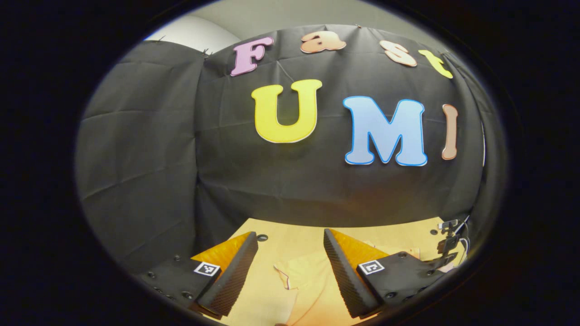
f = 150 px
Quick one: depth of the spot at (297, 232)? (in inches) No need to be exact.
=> 25 in
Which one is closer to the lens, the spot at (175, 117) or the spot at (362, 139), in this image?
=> The spot at (362, 139)
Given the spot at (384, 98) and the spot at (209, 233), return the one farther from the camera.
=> The spot at (209, 233)
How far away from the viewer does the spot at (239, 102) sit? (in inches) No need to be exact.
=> 31 in
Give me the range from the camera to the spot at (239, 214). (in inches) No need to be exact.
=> 32 in
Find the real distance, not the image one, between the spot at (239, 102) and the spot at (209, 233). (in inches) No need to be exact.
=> 44 in
